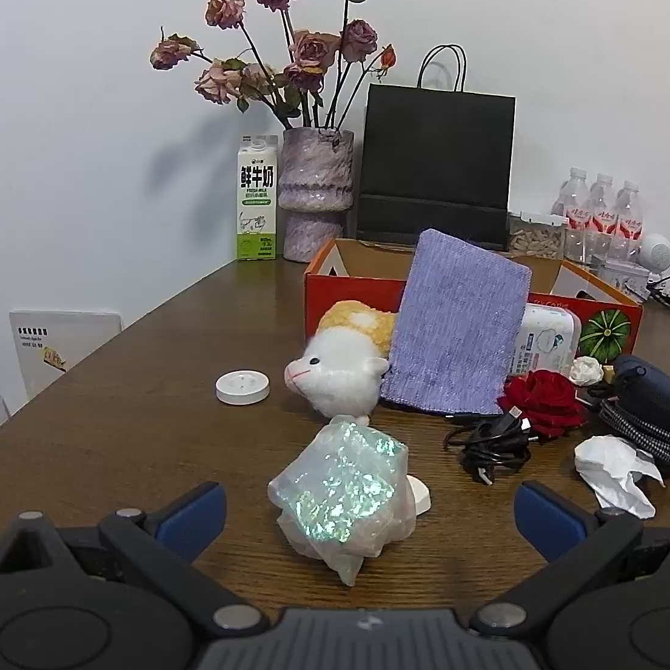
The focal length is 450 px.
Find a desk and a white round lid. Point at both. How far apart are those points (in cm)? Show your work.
Desk: pixel (133, 392), depth ~ 32.9 cm
White round lid: pixel (243, 386), depth ~ 32.9 cm
Offset across the image ~ 9.6 cm
Depth offset = 32.9 - 32.9 = 0.0 cm
Straight-line distance = sqrt(offset across the image**2 + depth offset**2) = sqrt(9.6**2 + 0.0**2) = 9.6 cm
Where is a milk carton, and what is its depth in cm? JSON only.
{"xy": [257, 201], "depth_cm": 76.3}
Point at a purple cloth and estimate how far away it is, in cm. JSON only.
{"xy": [457, 331], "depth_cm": 34.1}
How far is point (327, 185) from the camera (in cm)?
72.5
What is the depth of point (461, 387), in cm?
33.1
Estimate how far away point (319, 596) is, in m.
0.180
